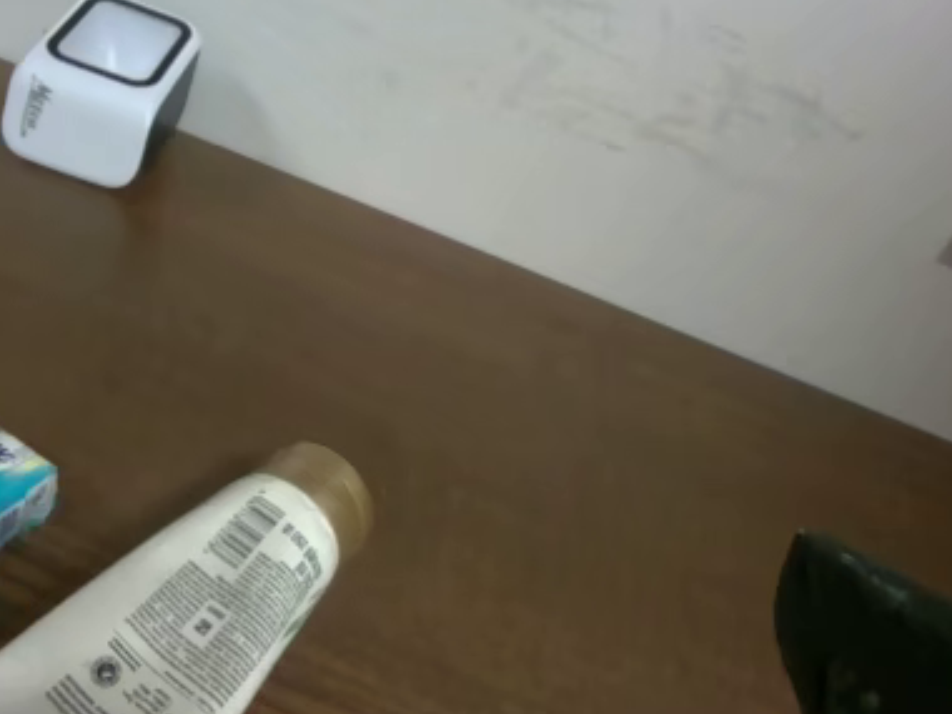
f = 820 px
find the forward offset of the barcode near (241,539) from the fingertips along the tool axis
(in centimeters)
12.9 cm
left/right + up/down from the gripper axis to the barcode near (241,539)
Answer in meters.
Left by 0.045 m / down by 0.114 m
